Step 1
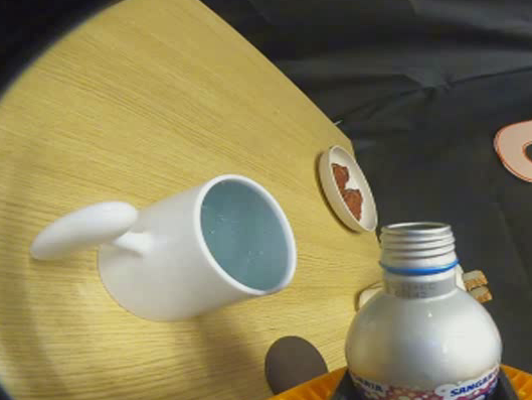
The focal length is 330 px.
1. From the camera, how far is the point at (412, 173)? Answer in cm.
81.4 cm
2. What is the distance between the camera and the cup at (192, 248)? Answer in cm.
13.6 cm
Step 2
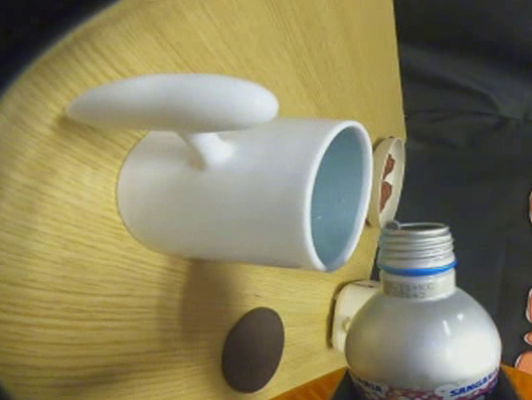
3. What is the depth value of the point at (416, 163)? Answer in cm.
82.0 cm
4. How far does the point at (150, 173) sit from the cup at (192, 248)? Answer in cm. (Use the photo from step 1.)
14.2 cm
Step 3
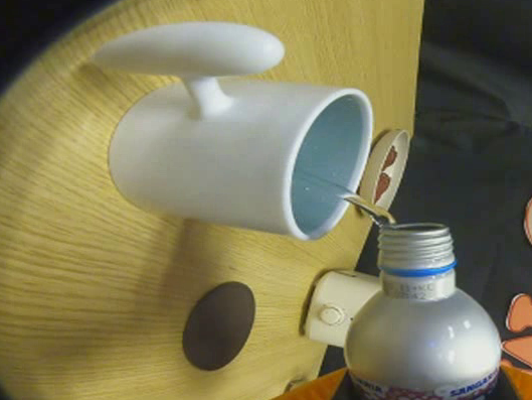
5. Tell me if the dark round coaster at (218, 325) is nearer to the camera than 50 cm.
yes
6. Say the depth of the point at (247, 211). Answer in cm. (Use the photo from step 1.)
19.3 cm
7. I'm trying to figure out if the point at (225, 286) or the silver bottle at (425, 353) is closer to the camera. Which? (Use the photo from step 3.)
the silver bottle at (425, 353)
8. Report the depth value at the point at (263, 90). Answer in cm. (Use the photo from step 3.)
11.4 cm
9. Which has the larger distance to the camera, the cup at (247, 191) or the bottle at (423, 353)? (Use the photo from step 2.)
the cup
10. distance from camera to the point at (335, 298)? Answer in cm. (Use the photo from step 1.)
44.0 cm
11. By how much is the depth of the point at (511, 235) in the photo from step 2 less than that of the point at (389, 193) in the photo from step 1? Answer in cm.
21.5 cm
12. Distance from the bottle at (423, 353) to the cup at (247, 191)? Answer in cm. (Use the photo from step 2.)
8.5 cm
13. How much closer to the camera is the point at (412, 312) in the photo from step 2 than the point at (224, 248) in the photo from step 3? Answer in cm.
17.0 cm
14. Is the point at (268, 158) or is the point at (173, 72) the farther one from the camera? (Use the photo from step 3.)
the point at (268, 158)
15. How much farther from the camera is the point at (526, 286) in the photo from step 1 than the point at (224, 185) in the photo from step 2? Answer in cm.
42.6 cm
